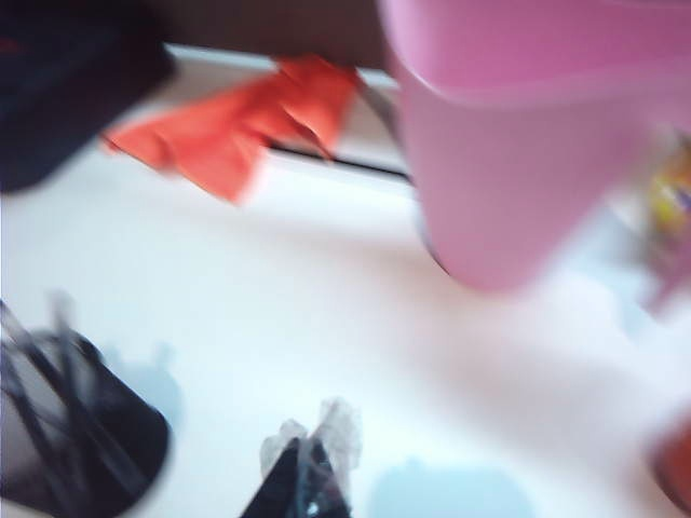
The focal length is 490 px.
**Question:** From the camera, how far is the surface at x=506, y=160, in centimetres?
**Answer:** Its depth is about 22.8 centimetres.

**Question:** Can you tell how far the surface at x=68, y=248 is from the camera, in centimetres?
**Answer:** Roughly 46.7 centimetres.

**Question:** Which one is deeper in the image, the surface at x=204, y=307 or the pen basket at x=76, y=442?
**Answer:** That would be the surface at x=204, y=307.

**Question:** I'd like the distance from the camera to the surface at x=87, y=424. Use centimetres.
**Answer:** About 26.0 centimetres from the camera.

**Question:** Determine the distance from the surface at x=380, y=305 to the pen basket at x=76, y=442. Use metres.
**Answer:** The distance is about 0.212 metres.

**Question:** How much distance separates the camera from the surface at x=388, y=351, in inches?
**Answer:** Estimated at 13.7 inches.

